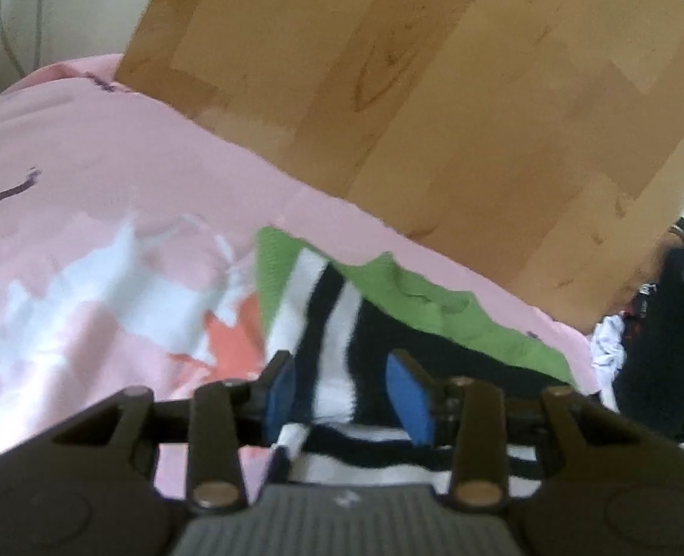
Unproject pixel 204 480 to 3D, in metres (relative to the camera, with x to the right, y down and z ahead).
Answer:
(-0.022, 0.033, 0.063)

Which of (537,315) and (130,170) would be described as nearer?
(130,170)

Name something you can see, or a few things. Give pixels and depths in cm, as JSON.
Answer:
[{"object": "small knitted garment", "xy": [336, 318], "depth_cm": 30.3}, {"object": "wood-pattern board", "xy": [426, 45], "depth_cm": 43.1}, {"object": "pink bed sheet", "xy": [67, 205], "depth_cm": 26.4}]

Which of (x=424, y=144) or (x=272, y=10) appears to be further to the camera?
(x=424, y=144)

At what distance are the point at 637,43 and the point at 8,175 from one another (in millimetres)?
656

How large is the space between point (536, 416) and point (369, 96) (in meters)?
0.448

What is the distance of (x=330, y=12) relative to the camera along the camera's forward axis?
41.3cm

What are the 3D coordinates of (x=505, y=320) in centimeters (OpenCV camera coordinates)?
(20.1, 5.4, 52.0)

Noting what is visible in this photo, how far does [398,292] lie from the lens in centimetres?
39.0

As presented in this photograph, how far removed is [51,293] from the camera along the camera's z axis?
0.211 m

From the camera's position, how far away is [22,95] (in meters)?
0.313

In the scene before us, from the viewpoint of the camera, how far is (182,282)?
0.278 metres

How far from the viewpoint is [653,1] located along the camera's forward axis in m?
0.359

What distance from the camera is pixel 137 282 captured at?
25.3 centimetres

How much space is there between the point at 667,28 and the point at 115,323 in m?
0.649

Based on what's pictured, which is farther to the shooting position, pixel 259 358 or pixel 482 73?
pixel 482 73

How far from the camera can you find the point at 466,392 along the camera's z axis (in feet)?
0.315

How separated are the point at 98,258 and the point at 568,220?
1.806 ft
